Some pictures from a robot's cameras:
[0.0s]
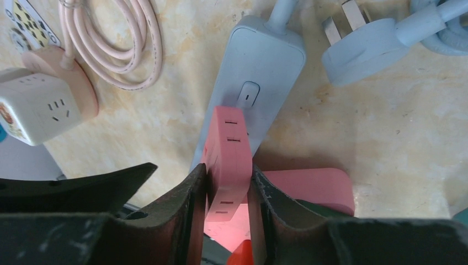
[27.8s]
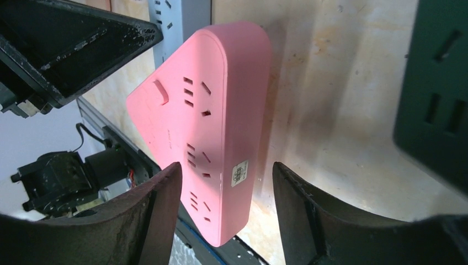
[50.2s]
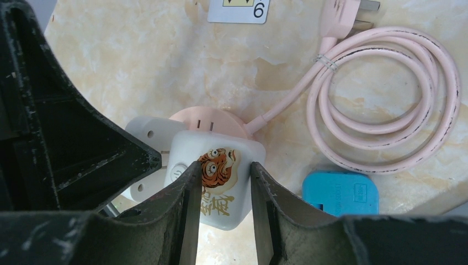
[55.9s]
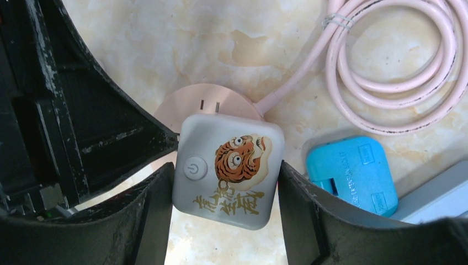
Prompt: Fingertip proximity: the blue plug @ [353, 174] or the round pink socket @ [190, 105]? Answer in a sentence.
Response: Of the blue plug @ [353, 174] and the round pink socket @ [190, 105], the manipulator's fingertips sit nearer to the round pink socket.

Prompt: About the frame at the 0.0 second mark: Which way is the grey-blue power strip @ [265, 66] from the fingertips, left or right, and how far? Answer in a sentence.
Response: The lateral shift required before the jaws line up with the grey-blue power strip @ [265, 66] is 21 mm right.

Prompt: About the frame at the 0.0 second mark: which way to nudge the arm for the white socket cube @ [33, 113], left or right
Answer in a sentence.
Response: Relative to the end effector, the white socket cube @ [33, 113] falls on the left.

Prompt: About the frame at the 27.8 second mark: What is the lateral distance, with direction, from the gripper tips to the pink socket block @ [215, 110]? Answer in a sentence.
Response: Taken left-right from the claw, the pink socket block @ [215, 110] is located 5 mm left.

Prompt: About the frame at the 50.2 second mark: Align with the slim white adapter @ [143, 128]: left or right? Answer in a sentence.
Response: With respect to the fingers, the slim white adapter @ [143, 128] is located on the left.

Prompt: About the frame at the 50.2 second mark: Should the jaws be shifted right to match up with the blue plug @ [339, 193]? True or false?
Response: True

